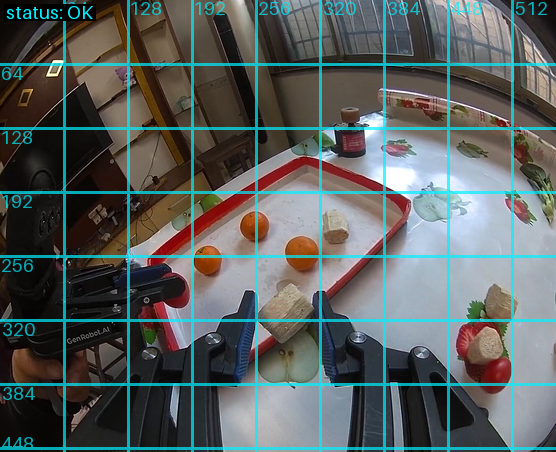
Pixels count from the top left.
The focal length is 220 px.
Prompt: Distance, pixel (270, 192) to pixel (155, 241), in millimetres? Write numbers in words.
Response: Two hundred nine millimetres

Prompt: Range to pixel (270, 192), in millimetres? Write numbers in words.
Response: Three hundred forty-nine millimetres

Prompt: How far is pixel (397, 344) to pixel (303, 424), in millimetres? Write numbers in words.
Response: One hundred five millimetres

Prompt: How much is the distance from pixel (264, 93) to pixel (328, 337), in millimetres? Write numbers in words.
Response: Two thousand twenty millimetres

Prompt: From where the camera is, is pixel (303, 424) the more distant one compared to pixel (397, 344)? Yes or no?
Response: No

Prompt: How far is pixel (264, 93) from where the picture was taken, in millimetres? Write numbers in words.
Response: One thousand six hundred seventy-four millimetres

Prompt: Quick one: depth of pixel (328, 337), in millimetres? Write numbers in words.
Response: Eighty millimetres

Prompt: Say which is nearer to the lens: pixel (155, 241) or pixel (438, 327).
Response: Pixel (438, 327)

